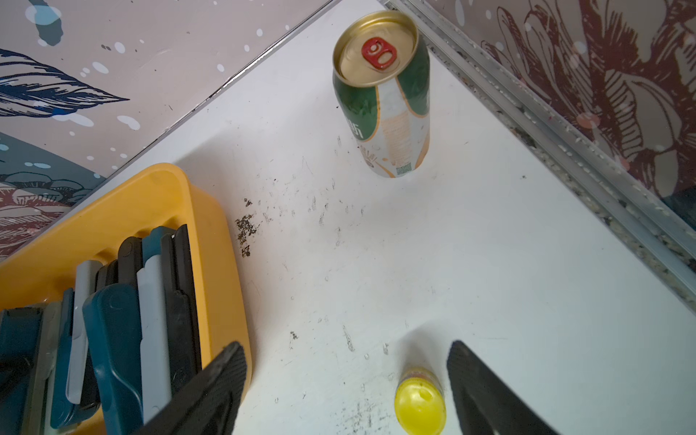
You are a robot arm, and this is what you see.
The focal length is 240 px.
Verify: TCP axis passes within 0.051 m of the yellow cap @ (419,402). Answer: No.
Compute the up-down displacement of the can @ (380,52) from the gripper's pointing axis in the gripper's frame. (Unit: m) Roughly is fine. Use signs: + is up. Answer: 0.10
depth of the can @ (380,52)
(Unit: m) Roughly is fine. Answer: 0.15
distance from camera to the yellow cap @ (419,402)? (Unit: m) Roughly is fine. Answer: 0.16
Can you see if the can @ (380,52) is left of the fingertips? Answer: No.
